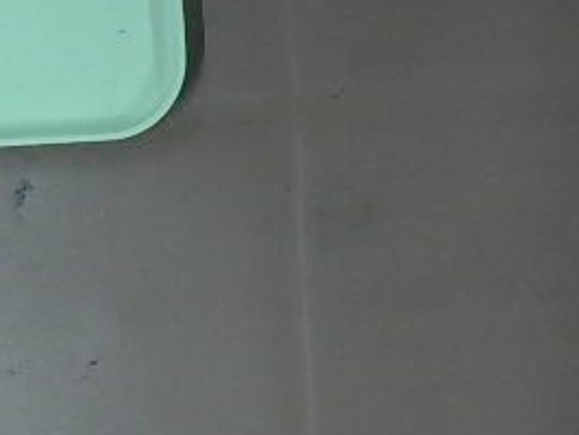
Q: Camera-to-point (107,301) range?
1. 45 cm 2. 20 cm
A: 1
Q: From this vantage point, how far off is point (475,353)?
1. 89 cm 2. 12 cm 3. 24 cm 4. 46 cm
A: 4
Q: distance camera point (493,220)
1. 21 cm 2. 31 cm 3. 66 cm 4. 45 cm
A: 4
